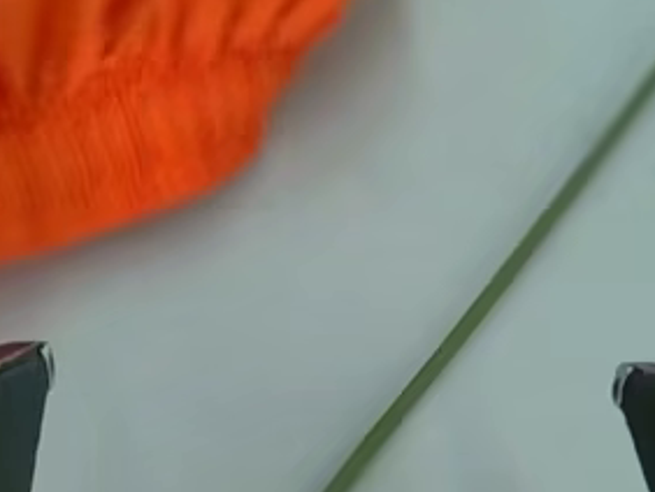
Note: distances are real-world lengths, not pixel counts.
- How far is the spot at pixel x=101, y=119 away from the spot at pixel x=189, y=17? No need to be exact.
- It's about 27 millimetres.
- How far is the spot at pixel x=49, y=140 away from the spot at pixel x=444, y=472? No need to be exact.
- It's about 106 millimetres.
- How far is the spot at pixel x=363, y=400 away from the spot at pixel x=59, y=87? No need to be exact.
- It's about 90 millimetres.
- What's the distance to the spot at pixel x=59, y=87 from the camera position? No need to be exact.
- Roughly 169 millimetres.
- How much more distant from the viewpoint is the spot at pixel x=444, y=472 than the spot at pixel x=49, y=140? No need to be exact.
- Roughly 29 millimetres farther from the camera.
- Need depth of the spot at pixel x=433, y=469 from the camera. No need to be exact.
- Roughly 196 millimetres.
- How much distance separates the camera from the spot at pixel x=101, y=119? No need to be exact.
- Somewhere near 173 millimetres.
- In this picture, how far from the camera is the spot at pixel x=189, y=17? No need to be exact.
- Its depth is about 180 millimetres.
